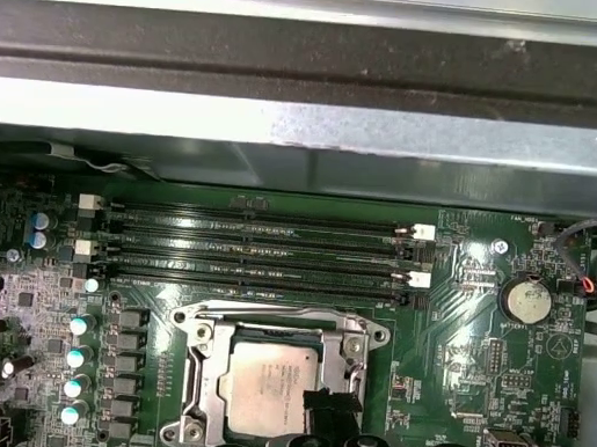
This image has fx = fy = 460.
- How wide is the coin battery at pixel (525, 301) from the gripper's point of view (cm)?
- 2.4 cm
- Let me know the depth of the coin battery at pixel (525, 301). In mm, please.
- 208 mm
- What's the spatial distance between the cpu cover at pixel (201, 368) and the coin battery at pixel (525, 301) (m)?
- 0.152 m
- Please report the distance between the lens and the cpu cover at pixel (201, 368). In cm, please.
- 21.1 cm
